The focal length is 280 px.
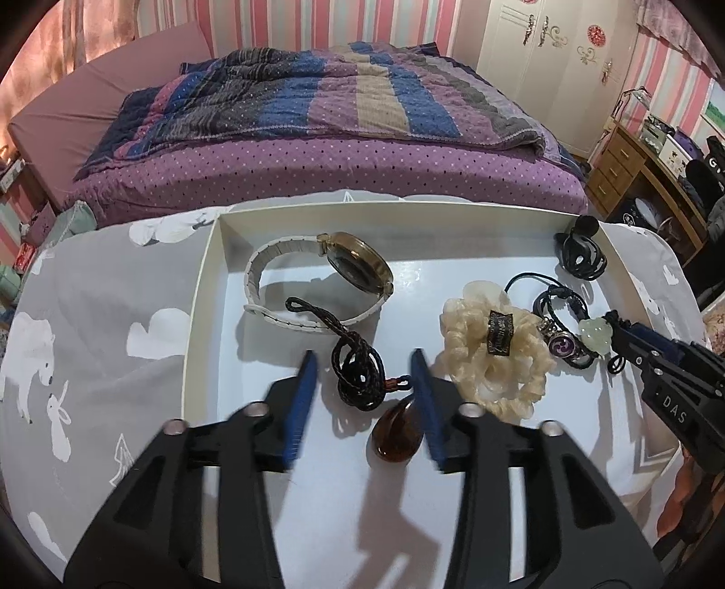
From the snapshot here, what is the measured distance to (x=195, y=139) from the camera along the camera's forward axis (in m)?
0.73

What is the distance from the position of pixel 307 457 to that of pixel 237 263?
0.13 metres

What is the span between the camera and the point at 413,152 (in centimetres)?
76.3

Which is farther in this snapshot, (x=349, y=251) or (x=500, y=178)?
(x=500, y=178)

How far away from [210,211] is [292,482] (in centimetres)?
20.7

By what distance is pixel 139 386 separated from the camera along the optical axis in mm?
124

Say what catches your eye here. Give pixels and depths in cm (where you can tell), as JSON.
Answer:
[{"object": "striped quilt", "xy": [317, 104], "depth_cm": 80.3}, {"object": "black cord necklace", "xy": [358, 376]}, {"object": "white tray", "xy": [200, 317], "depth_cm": 12.8}, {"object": "wooden desk", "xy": [644, 159]}, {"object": "amber pendant", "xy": [399, 435], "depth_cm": 11.9}, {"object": "cream scrunchie", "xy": [494, 354], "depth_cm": 14.2}]

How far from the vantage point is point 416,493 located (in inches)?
4.43

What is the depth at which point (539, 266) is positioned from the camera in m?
0.20

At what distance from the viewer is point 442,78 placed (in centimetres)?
113.4

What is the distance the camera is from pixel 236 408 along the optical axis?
5.08 inches

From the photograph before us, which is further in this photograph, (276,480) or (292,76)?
(292,76)

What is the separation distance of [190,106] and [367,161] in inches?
36.05

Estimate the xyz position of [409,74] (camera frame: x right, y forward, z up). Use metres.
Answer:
(0.239, 1.105, 1.086)

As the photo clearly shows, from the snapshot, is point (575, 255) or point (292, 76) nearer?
point (575, 255)

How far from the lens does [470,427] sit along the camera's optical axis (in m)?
0.07

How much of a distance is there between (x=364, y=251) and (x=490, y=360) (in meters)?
0.09

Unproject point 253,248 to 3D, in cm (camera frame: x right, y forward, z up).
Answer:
(-7.2, 17.6, 2.7)
